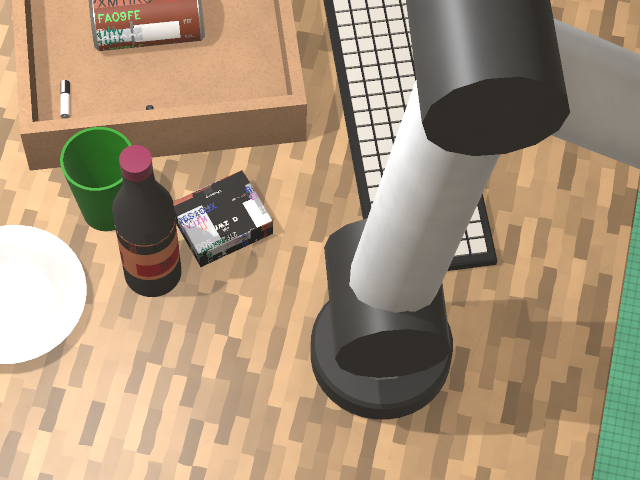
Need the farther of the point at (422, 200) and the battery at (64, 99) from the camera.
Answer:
Probably the battery at (64, 99).
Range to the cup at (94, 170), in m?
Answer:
It's roughly 1.86 m from the lens.
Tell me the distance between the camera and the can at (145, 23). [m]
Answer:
Around 1.92 m.
